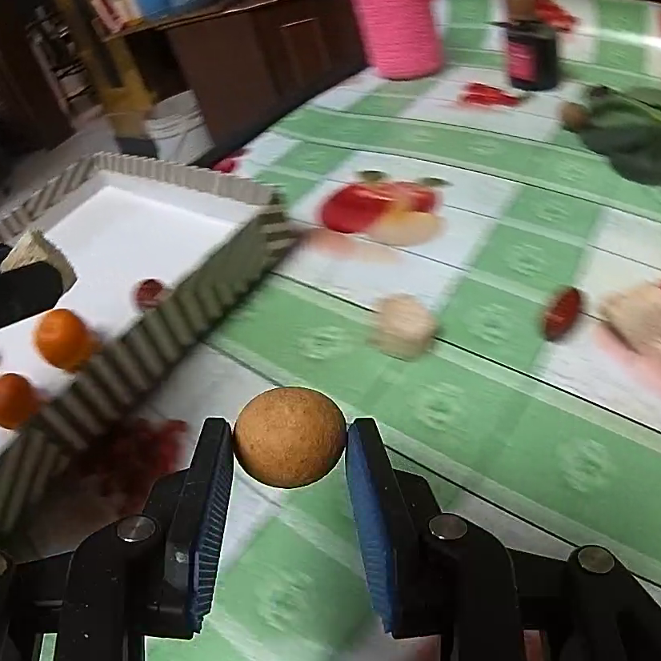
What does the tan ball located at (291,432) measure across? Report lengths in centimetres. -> 2.6
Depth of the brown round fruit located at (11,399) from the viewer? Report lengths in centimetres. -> 23.2
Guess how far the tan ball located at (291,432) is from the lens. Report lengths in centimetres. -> 11.0
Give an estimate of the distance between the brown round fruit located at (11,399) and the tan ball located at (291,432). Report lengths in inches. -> 7.5
